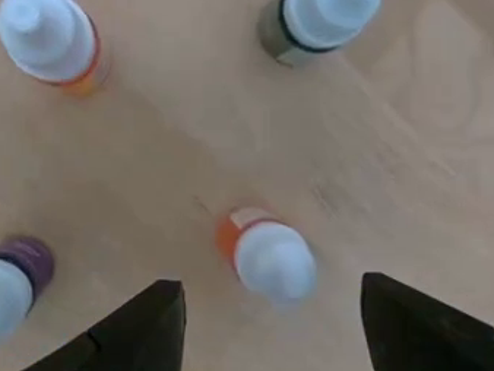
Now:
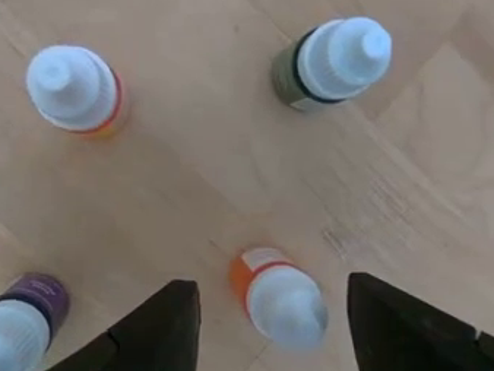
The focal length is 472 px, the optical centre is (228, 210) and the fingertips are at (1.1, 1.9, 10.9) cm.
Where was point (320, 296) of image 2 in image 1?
[309, 252]
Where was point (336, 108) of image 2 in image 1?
[326, 61]
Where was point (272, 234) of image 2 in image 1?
[260, 192]
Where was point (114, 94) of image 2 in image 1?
[92, 41]
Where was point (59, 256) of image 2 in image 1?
[41, 215]
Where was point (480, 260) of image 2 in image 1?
[471, 217]
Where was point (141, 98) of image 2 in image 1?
[122, 52]
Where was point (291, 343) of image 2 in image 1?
[281, 297]
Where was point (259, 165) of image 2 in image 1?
[246, 122]
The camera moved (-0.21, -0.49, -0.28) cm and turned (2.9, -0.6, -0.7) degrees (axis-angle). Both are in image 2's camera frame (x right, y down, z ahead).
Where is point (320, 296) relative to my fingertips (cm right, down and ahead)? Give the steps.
Match in image 1: (309, 252)
Lens distortion: small
Without the rotation = (309, 252) rotated by (-2.9, 0.6, 0.7) degrees = (314, 277)
Parallax in y = 277 − 296 = -19 px
Pixels from centre = 277 − 210 = 67 px
Depth = (focal length × move down − pixels from centre × move ahead) / parallax = (472 × (-0.49) − 67 × (-0.28)) / (-19) = (-231.28 − (-18.76)) / (-19) = -212.52 / (-19) = 11.2 cm
Right of the camera = (x − centre x) × depth / focal length = (320 − 228) × 11.2 / 472 = 2.2 cm
Down from the camera = (y − centre y) × depth / focal length = (296 − 210) × 11.2 / 472 = 2.0 cm
From the fingertips = (right, down, depth) − fingertips = (2.2, 2.0, 11.2) − (1.1, 1.9, 10.9) = (1.1, 0.1, 0.3) cm
Between the fingers? yes
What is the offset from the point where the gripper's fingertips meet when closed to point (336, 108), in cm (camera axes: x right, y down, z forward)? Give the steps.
Match in image 1: (326, 61)
Lens distortion: small
Without the rotation = (326, 61) rotated by (-2.9, 0.6, 0.7) degrees = (331, 88)
Parallax in y = 88 − 108 = -20 px
Pixels from centre = 88 − 210 = -122 px
Depth = (focal length × move down − pixels from centre × move ahead) / parallax = (472 × (-0.49) − (-122) × (-0.28)) / (-20) = (-231.28 − 34.16) / (-20) = -265.44 / (-20) = 13.3 cm
Right of the camera = (x − centre x) × depth / focal length = (336 − 228) × 13.3 / 472 = 3.0 cm
Down from the camera = (y − centre y) × depth / focal length = (108 − 210) × 13.3 / 472 = -2.9 cm
From the fingertips = (right, down, depth) − fingertips = (3.0, -2.9, 13.3) − (1.1, 1.9, 10.9) = (1.9, -4.8, 2.4) cm
Between the fingers? no
